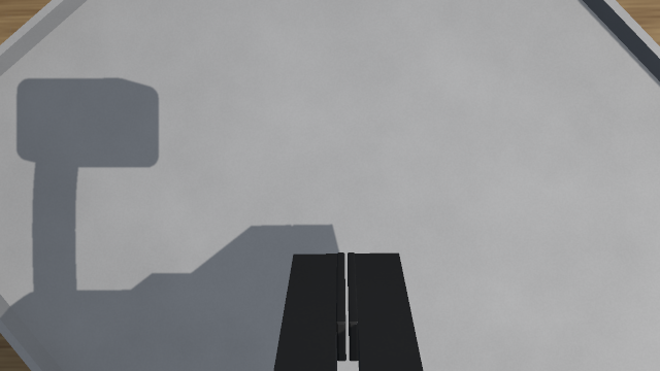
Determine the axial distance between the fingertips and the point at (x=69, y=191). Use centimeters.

About 4.8 cm.

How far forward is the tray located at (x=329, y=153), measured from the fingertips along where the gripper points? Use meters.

About 0.055 m.

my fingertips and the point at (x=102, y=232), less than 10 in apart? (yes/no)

Yes.

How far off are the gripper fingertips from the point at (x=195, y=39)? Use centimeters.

About 11.6 cm.

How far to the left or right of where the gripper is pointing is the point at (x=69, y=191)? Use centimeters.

Left 11.4 cm.

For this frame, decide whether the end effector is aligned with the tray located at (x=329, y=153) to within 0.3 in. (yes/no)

No.

